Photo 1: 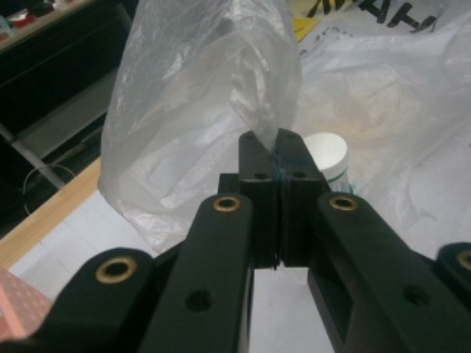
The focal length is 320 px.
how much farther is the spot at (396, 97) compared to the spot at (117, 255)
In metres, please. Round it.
approximately 0.24 m
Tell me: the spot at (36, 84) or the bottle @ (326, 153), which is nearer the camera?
the bottle @ (326, 153)
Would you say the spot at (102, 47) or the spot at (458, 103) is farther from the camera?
the spot at (102, 47)
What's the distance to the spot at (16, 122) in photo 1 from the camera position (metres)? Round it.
approximately 1.40 m
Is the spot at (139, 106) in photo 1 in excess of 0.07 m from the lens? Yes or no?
yes
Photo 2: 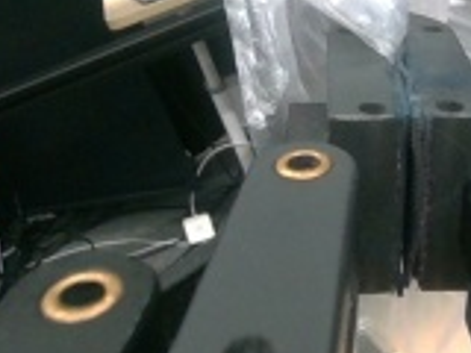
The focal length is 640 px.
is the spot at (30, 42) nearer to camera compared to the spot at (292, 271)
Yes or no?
no
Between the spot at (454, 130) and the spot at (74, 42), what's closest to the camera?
the spot at (454, 130)
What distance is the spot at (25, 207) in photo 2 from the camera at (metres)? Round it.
approximately 1.89 m
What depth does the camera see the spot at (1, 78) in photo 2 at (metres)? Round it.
approximately 1.76 m
